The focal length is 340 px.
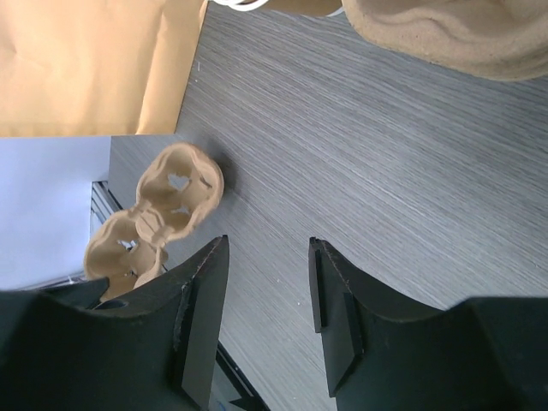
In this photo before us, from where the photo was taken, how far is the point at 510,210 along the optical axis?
0.21 metres

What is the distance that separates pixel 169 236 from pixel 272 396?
0.24 meters

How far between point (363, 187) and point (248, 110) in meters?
0.16

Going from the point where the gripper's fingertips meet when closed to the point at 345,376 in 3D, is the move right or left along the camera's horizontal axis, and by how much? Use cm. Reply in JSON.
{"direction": "right", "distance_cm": 2.0}

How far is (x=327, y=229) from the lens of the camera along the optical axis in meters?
0.32

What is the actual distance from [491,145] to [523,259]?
0.244ft

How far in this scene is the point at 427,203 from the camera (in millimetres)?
246

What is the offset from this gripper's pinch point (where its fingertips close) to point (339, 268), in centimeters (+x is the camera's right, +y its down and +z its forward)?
(2.3, 0.2, -4.5)

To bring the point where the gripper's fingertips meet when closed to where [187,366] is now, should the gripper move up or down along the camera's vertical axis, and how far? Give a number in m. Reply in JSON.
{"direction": "down", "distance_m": 0.023}

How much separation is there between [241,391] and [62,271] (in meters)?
0.63

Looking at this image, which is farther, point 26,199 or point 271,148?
point 26,199

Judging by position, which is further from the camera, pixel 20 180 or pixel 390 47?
pixel 20 180

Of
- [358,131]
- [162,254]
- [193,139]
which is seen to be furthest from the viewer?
[193,139]

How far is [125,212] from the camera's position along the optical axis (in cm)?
41.0

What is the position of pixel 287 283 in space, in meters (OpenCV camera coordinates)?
(0.013, 0.086, 0.365)

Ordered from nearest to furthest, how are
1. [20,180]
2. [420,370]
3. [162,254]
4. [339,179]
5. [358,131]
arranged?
[420,370] < [358,131] < [339,179] < [162,254] < [20,180]

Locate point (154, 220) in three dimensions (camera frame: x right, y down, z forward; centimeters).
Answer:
(-14.2, 1.8, 39.4)

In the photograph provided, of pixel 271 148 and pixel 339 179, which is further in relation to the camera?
pixel 271 148

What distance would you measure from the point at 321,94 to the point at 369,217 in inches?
4.52

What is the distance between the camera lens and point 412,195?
25.3 cm

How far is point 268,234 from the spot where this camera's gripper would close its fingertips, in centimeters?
22.5

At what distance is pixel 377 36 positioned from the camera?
14.6cm

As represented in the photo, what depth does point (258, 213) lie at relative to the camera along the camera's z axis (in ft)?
1.25

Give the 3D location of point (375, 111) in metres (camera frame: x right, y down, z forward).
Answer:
(0.079, -0.073, 0.262)

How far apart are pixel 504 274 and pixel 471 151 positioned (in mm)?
84

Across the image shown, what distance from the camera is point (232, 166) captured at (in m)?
0.40

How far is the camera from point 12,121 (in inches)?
13.19
